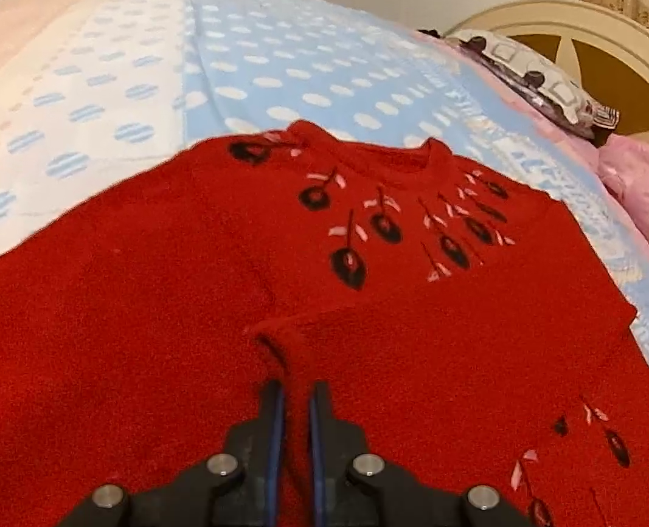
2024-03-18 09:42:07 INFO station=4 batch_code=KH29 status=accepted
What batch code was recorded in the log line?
The recorded batch code was KH29.
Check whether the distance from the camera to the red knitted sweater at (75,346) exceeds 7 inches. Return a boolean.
False
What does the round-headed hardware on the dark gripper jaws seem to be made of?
Silvery metal
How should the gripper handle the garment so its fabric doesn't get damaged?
Pinch a fold of the fabric gently and lift it slowly so it doesn't snag or stretch.
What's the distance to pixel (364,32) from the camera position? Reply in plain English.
Pixel (364,32) sits about 28 inches away.
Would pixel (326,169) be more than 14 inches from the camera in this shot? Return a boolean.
False
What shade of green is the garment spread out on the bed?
It's red, not green
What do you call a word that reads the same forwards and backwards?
A palindrome
